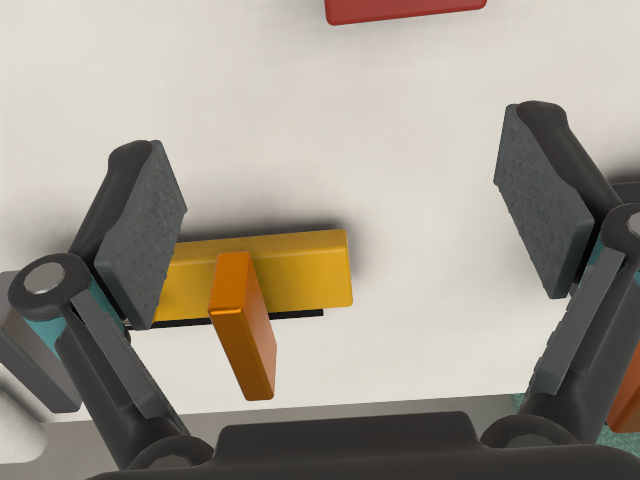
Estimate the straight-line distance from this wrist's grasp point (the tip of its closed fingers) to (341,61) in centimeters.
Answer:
11.6

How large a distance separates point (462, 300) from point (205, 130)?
214mm

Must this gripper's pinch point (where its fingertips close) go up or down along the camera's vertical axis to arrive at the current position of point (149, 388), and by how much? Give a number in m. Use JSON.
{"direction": "down", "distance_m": 0.043}

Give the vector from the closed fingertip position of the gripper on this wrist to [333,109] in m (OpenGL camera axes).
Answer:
(0.003, 0.045, -0.115)

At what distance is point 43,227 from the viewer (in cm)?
30.4

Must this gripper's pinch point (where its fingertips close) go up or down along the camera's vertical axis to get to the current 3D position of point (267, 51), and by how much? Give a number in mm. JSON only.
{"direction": "up", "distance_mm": 66}

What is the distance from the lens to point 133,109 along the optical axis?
0.816 feet

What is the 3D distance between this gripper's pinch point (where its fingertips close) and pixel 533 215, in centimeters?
5.1

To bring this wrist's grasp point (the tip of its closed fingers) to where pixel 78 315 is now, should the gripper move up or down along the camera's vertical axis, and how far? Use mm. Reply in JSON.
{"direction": "down", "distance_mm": 34}

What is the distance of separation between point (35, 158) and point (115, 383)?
0.232 metres

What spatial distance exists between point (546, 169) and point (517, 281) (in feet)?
0.846

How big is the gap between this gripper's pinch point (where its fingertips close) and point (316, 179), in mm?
147

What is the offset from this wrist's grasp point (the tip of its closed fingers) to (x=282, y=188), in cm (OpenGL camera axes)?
(-2.5, 1.0, -15.0)

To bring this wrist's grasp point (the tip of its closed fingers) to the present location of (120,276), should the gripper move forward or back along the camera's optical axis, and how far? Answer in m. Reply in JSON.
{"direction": "back", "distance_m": 0.030}

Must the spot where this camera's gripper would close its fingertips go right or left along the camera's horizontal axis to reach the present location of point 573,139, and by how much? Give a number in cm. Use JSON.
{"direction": "right", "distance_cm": 5.3}

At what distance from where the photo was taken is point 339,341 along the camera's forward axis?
394mm

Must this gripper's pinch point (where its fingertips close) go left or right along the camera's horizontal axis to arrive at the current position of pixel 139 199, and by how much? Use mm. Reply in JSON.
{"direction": "left", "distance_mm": 46}

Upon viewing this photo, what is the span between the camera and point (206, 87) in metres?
0.241

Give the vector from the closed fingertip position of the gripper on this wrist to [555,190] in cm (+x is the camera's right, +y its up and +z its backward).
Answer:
(4.4, -0.9, 3.2)

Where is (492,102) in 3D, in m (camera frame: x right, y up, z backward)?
(0.085, 0.068, -0.249)
